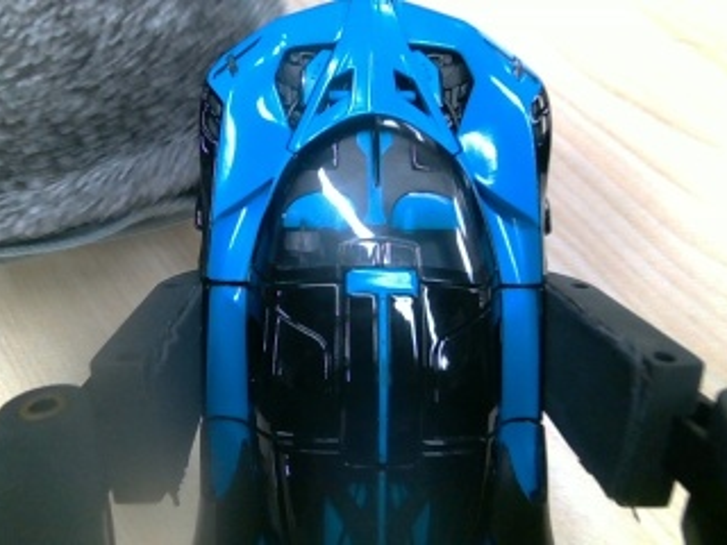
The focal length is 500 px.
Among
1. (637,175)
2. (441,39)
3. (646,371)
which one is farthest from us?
(637,175)

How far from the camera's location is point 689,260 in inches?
6.17

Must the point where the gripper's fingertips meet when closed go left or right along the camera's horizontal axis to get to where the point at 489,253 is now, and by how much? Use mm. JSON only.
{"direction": "right", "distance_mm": 20}

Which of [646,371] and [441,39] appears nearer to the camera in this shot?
[646,371]

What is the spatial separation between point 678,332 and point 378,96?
11.9 cm

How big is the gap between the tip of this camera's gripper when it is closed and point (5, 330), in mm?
115

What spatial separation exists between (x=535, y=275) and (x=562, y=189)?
0.304 feet

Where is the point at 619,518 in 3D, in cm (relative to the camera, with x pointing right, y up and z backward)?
(6.6, -6.4, -13.2)

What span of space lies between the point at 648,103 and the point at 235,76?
0.153 metres

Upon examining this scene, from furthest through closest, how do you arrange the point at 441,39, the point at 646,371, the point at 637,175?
the point at 637,175 > the point at 441,39 > the point at 646,371

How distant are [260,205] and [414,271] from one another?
27mm

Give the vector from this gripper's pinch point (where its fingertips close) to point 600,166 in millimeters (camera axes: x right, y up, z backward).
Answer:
(77, 41, -55)

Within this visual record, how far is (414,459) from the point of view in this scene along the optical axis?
2.86 inches

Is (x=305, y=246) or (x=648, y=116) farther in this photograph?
(x=648, y=116)

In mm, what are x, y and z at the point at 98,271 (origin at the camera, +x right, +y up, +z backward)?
(-84, 0, -151)

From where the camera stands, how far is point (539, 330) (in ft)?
0.274

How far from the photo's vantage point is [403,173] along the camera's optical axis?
81 mm

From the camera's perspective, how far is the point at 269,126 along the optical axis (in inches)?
3.23

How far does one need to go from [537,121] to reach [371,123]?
0.092 feet

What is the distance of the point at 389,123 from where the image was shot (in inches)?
3.25

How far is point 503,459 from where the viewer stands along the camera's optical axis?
0.080m

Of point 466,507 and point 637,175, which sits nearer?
point 466,507

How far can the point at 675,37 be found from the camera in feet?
0.608

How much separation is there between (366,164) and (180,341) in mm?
40

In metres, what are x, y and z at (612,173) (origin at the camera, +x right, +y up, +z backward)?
(0.080, 0.032, -0.167)

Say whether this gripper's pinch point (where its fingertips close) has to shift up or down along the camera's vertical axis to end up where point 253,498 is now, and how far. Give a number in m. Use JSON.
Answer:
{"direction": "down", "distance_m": 0.028}

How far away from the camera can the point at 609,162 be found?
0.168 m
